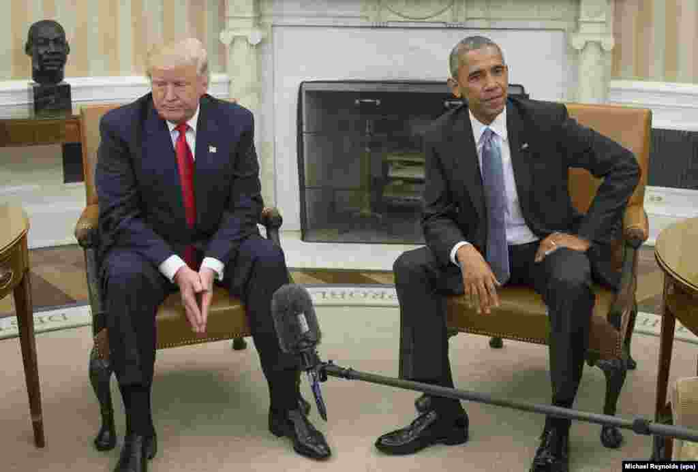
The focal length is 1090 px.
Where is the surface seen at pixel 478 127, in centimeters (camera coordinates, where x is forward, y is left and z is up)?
(330, -39, 33)

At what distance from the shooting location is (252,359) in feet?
12.9

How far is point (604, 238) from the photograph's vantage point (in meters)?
3.22

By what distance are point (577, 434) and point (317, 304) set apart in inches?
62.4

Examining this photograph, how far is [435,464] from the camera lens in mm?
3078

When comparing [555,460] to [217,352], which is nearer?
[555,460]

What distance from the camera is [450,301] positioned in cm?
319

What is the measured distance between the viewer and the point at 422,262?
10.4ft

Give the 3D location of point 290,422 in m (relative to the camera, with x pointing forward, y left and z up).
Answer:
(3.21, 0.17, -0.55)

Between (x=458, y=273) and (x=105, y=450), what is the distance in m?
1.16

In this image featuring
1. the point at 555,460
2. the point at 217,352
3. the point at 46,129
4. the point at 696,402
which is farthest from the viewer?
the point at 46,129

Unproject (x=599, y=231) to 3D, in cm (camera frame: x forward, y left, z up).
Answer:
(321, -74, 1)

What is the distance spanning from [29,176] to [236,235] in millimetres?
2548

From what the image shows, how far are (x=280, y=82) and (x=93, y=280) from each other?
2.56 m

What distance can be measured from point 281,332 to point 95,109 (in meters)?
2.41

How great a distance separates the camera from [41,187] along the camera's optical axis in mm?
5508

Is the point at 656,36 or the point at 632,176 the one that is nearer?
the point at 632,176

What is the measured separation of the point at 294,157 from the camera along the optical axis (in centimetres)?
568

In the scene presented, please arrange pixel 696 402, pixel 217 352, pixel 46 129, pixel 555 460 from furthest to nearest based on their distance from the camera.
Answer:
pixel 46 129
pixel 217 352
pixel 555 460
pixel 696 402

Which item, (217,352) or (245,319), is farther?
(217,352)

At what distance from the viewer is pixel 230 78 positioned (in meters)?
5.56

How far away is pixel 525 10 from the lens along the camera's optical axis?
5.38 metres

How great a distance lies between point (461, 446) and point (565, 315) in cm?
52
